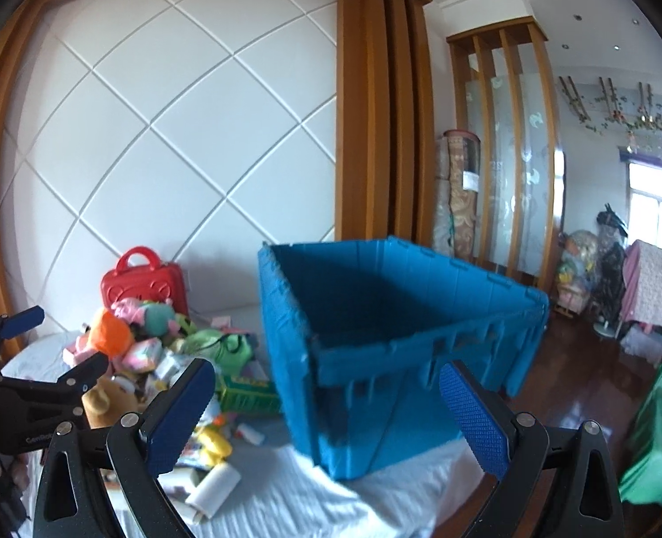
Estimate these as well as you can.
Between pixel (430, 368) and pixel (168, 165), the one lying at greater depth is pixel (168, 165).
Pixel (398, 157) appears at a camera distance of 108 cm.
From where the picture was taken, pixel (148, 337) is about 56 cm away.
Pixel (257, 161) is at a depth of 96 cm.
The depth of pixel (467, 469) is 35 cm.
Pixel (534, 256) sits 120 cm from the camera.
